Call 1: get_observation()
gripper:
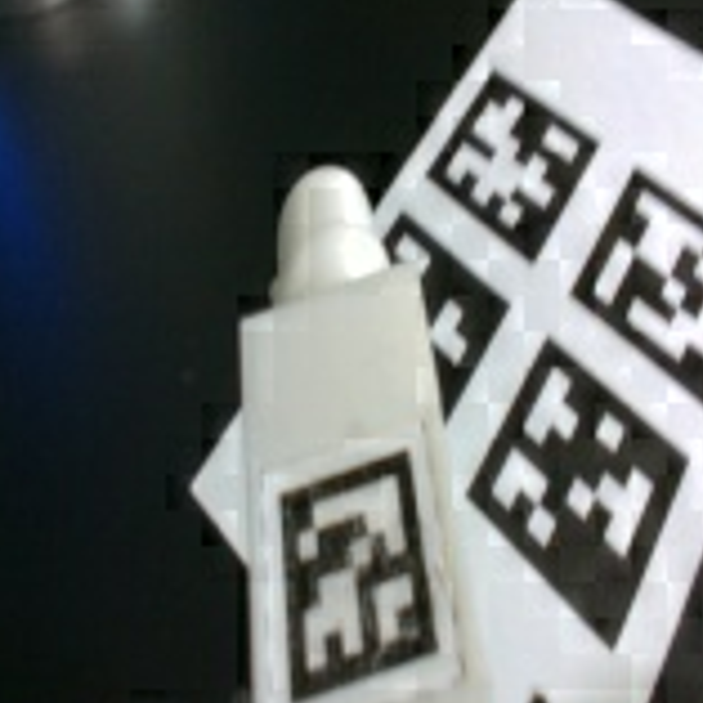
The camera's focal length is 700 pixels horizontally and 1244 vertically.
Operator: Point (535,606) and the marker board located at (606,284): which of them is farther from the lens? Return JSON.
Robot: {"estimate": "marker board located at (606,284)"}
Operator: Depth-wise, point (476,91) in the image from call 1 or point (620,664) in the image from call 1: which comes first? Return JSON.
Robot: {"estimate": "point (620,664) in the image from call 1"}
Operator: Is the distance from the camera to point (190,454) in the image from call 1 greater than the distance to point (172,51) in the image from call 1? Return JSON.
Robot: {"estimate": false}
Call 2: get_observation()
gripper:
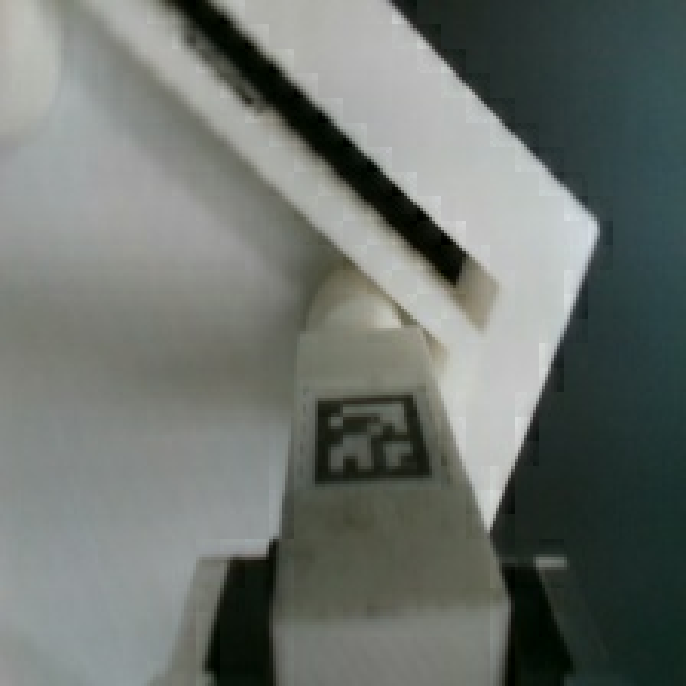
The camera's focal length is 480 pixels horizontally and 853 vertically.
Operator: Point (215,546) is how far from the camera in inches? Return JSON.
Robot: {"estimate_in": 6.6}
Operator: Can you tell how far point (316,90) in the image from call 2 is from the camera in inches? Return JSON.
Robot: {"estimate_in": 4.8}
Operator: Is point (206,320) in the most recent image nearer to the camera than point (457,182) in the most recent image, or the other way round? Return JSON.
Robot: {"estimate": "point (457,182) in the most recent image"}
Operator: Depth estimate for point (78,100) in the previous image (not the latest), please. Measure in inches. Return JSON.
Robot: {"estimate_in": 12.2}
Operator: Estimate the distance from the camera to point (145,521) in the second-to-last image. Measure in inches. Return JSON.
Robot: {"estimate_in": 8.7}
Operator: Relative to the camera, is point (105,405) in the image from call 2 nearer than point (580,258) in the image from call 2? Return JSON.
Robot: {"estimate": false}
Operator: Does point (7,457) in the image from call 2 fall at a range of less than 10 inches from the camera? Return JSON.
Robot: {"estimate": true}
